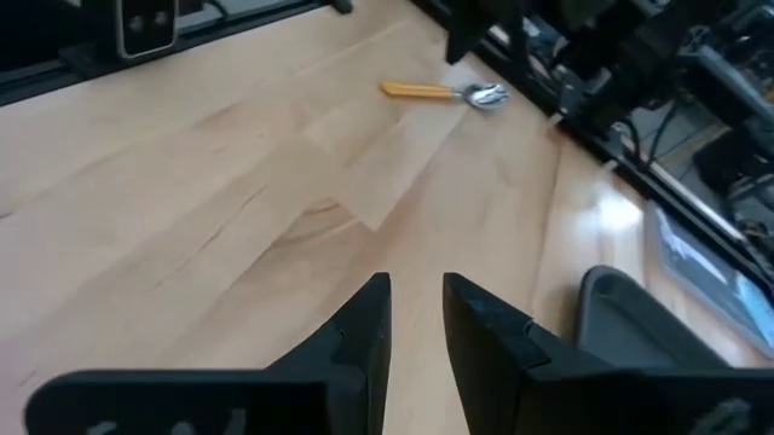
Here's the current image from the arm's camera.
fingertip move to the spoon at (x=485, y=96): 4.3 in right / 1.2 in up / 15.9 in forward.
